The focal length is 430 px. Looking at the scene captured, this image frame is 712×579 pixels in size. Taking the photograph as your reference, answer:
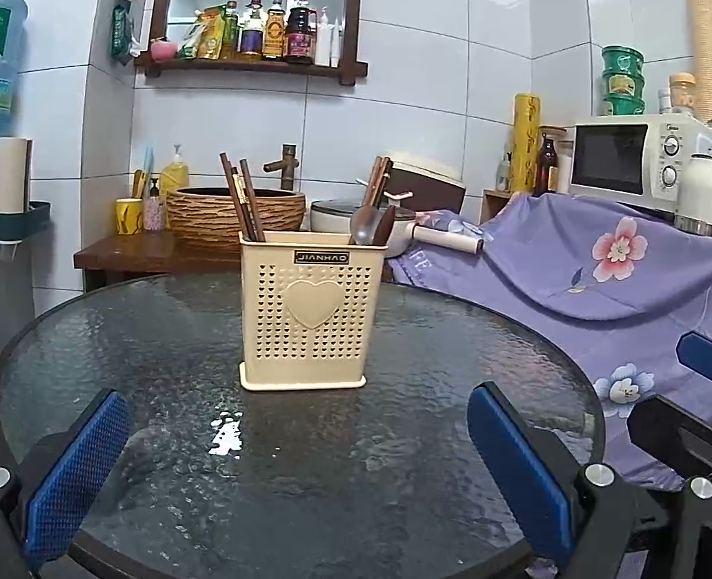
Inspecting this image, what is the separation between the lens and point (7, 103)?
69.1 centimetres

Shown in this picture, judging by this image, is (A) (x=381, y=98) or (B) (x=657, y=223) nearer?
(B) (x=657, y=223)

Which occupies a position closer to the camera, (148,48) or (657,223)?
(657,223)

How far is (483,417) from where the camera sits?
0.108 meters

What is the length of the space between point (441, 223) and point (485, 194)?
1.829 ft

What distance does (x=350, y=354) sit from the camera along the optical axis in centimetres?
44.3

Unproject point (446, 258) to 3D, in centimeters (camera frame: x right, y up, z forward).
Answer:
(22.9, 7.7, 104.9)

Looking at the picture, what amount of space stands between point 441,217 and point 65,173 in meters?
1.014

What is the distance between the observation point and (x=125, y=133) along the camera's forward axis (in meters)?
1.155

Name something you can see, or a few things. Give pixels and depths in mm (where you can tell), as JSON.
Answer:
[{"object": "woven basin", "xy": [225, 213]}, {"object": "microwave", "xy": [624, 157], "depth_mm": 949}, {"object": "cream perforated utensil holder", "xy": [305, 313], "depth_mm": 412}, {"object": "round dark glass table", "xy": [176, 355]}, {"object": "spoon", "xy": [368, 215], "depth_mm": 453}, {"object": "purple floral cloth", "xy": [645, 270], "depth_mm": 774}]

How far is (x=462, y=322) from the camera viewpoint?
70.5 cm

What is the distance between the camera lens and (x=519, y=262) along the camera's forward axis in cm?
104.8

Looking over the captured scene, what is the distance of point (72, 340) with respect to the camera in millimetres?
454

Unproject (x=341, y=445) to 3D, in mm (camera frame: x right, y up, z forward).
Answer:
(-10, -136, 352)

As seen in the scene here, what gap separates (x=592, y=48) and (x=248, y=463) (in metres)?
1.518

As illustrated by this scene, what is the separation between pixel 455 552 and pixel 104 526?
0.236m

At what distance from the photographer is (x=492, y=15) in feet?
4.451
